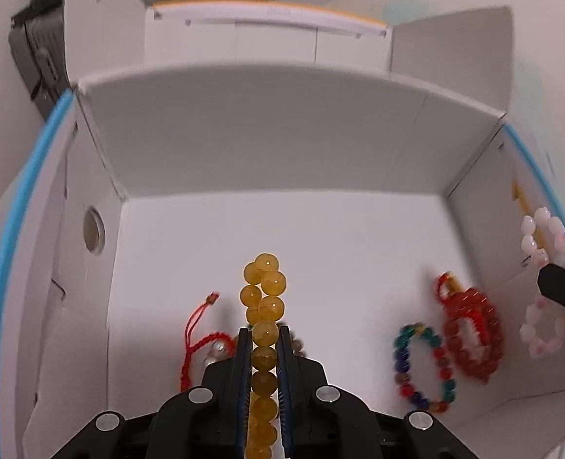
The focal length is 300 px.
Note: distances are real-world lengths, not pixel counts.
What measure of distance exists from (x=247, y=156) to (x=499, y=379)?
29.2 centimetres

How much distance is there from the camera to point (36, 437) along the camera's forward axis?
0.07m

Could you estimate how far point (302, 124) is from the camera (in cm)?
20.5

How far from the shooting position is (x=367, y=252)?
24.1 cm

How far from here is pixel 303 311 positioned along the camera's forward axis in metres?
0.21

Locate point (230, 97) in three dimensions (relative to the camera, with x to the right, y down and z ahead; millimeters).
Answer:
(-32, -85, 177)

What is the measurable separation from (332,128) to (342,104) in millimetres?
22

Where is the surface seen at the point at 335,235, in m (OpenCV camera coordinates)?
(0.044, 0.004, 0.246)

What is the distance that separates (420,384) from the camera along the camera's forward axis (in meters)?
0.19

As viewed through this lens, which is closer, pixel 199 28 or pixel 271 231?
pixel 271 231

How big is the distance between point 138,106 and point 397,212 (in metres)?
0.23

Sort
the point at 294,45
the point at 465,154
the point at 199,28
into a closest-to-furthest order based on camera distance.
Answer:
the point at 465,154 → the point at 199,28 → the point at 294,45

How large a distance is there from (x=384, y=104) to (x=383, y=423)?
0.20 m

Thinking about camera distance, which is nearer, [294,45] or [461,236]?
[461,236]

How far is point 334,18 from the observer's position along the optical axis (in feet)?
1.12

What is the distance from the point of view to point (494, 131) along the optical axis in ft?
0.70

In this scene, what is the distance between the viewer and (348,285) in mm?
223

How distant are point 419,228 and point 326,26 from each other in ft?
0.98

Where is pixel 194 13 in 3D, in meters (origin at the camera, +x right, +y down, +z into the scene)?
(-0.105, -0.287, 0.306)

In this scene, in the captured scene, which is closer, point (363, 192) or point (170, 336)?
point (170, 336)

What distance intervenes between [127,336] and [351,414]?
0.570 feet

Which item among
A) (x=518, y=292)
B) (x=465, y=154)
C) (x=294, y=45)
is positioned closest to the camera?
(x=518, y=292)

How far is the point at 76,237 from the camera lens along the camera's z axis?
0.15 meters
